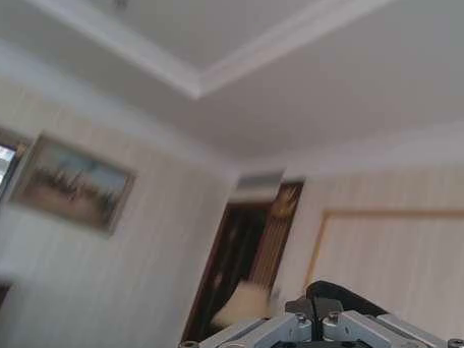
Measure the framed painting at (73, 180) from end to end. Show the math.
Physical size ≈ 57.6 cm
Edge pixels: (60, 217), (85, 151)
Size in pixels = √((85 − 60)² + (217 − 151)²) = 71 px
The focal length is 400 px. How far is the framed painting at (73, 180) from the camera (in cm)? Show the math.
Distance = focal length × physical size / size in pixels = 400 × 57.6 / 71 = 324.5 cm
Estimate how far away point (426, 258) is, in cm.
217.7
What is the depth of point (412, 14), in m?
1.622
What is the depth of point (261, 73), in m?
2.383
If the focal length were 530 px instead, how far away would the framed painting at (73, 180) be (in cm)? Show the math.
Distance = focal length × physical size / size in pixels = 530 × 57.6 / 71 = 430.0 cm
